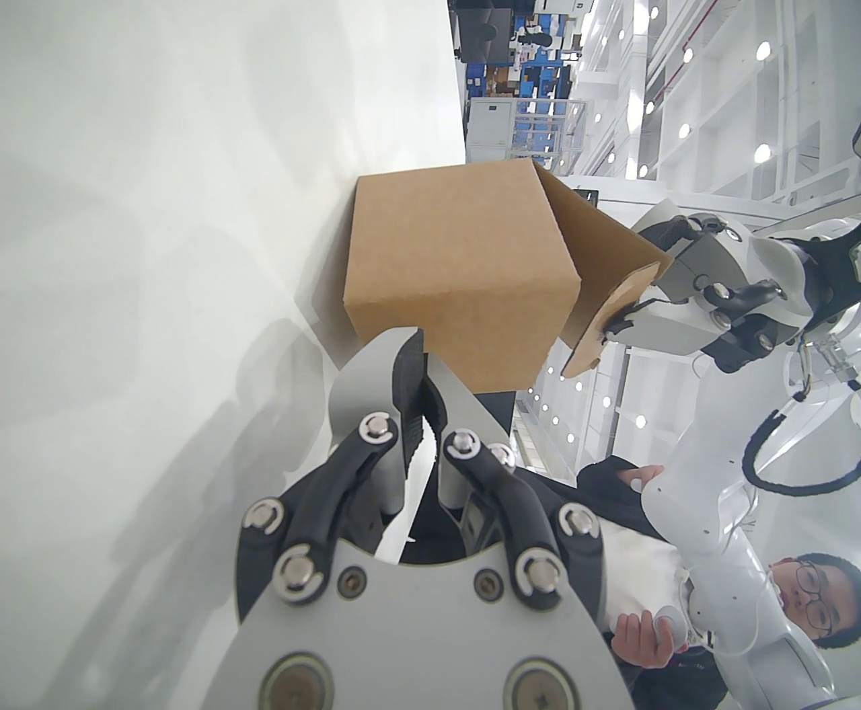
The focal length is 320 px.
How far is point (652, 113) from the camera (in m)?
4.84
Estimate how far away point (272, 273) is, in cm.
9.7
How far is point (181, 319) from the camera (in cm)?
6.8
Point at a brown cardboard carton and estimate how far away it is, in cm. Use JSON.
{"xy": [449, 259], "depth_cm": 12.2}
